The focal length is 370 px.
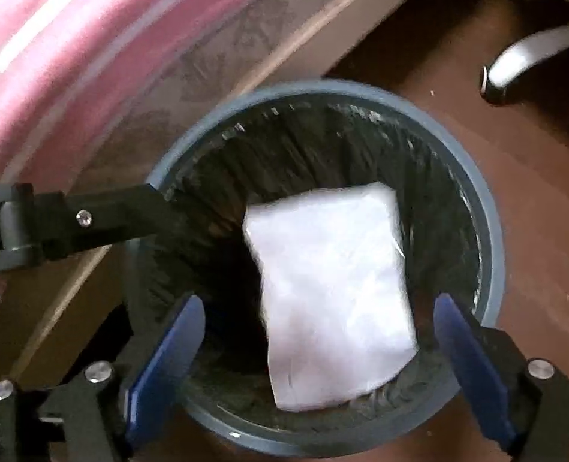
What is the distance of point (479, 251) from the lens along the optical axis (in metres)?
0.23

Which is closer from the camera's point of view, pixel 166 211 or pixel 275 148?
pixel 166 211

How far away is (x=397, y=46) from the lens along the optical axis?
2.016 feet

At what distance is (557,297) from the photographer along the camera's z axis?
1.464 feet

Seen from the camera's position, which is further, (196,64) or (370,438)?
(196,64)

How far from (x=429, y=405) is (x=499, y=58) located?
0.54 metres

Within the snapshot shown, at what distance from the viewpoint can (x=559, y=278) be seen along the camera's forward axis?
0.45 meters

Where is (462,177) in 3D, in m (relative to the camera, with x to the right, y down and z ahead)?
(0.123, -0.036, 0.233)

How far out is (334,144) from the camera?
315 millimetres

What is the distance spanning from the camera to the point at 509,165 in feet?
1.68

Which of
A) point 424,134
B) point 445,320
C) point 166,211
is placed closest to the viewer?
point 445,320

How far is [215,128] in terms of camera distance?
28.4cm

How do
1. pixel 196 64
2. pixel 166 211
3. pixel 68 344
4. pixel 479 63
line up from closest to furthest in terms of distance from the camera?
pixel 166 211
pixel 196 64
pixel 68 344
pixel 479 63

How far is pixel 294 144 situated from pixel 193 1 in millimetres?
151

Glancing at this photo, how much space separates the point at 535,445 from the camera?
4.8 centimetres

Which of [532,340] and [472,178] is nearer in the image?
[472,178]

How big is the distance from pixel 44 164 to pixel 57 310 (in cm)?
16.6

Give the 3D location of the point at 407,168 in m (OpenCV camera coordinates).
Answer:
(0.100, -0.051, 0.288)

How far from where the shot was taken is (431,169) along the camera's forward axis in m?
0.26

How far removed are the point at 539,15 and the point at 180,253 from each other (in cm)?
85.1

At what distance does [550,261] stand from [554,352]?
0.472ft

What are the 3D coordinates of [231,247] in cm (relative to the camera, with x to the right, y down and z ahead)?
(-5.4, 1.7, 37.3)

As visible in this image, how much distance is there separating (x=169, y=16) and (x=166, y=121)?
10.1cm
